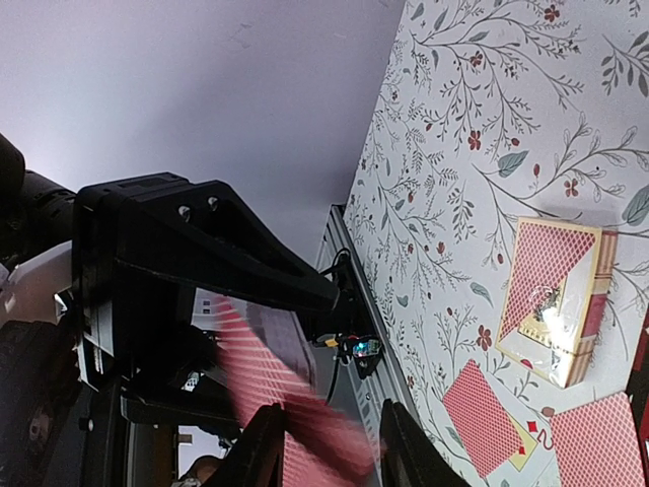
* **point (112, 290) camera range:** 10.7 cm.
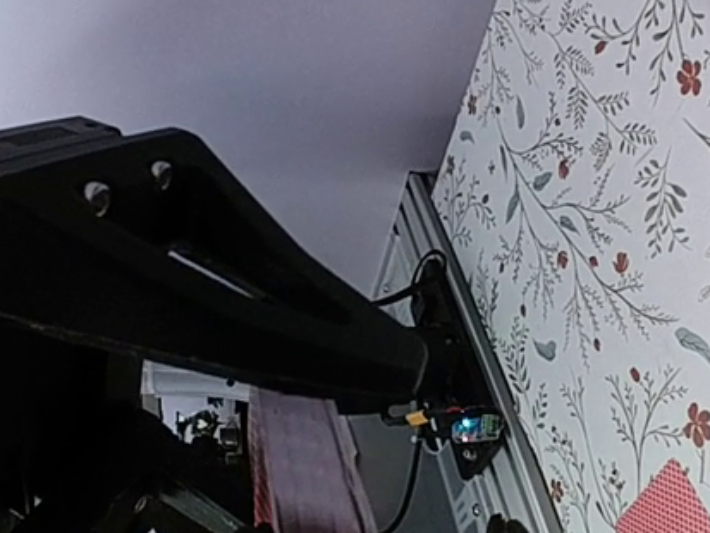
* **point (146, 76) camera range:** 51.0 cm.
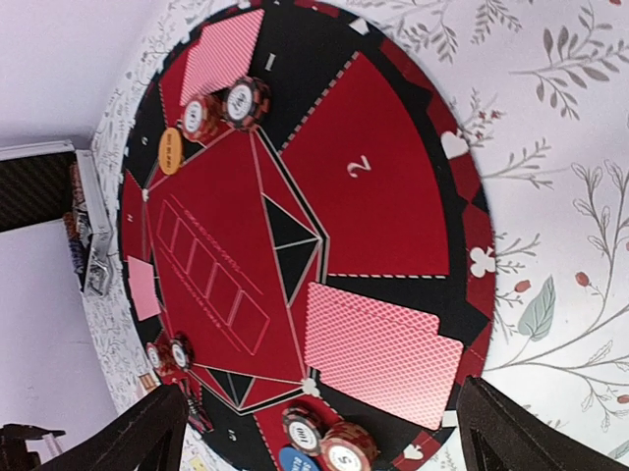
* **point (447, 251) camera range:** 16.0 cm.
